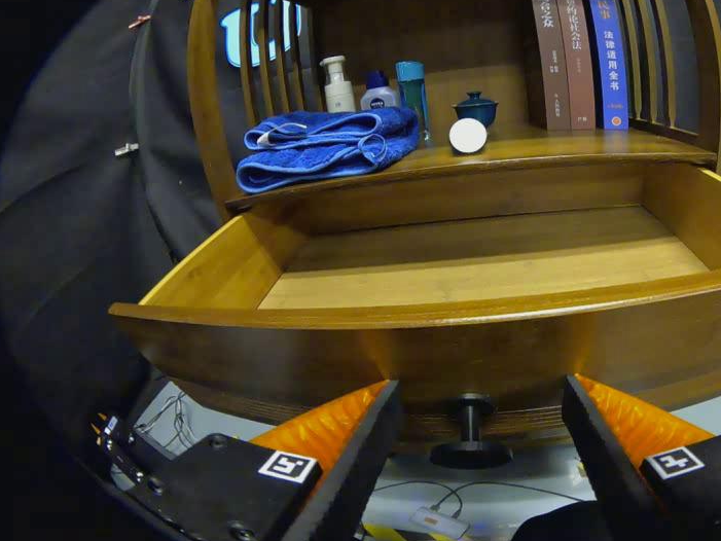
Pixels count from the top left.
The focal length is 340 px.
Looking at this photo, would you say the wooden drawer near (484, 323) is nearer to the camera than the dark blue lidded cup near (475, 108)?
Yes
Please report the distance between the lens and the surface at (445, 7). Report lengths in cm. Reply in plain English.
The estimated depth of the surface at (445, 7) from the camera is 41.0 centimeters.
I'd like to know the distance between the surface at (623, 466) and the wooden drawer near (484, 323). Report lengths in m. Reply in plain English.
The straight-line distance between the surface at (623, 466) and the wooden drawer near (484, 323) is 0.074 meters.
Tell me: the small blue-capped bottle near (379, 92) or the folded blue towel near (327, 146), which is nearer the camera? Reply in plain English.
Comparing the small blue-capped bottle near (379, 92) with the folded blue towel near (327, 146), the nearer to the camera is the folded blue towel.
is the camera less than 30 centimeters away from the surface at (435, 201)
No
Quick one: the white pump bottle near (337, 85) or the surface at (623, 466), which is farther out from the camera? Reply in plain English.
Measured from the camera, the farther of the surface at (623, 466) and the white pump bottle near (337, 85) is the white pump bottle near (337, 85).
